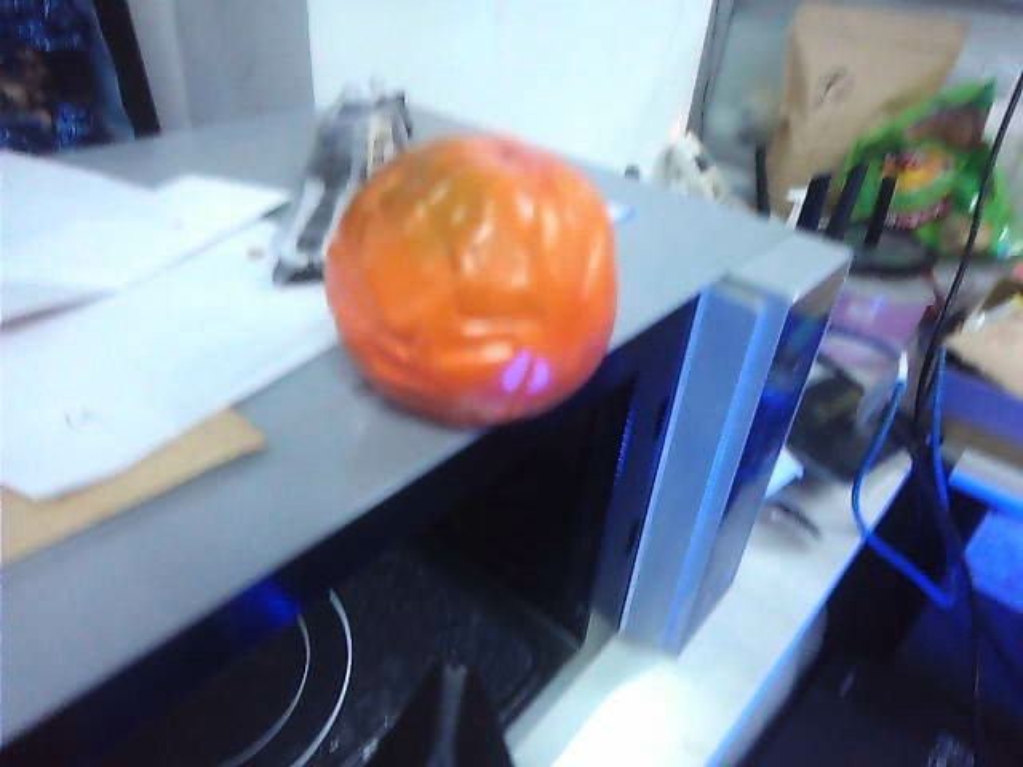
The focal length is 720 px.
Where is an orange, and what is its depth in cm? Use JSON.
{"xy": [473, 275], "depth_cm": 16.2}
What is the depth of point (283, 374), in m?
0.218
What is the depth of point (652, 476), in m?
0.371
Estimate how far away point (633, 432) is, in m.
0.324
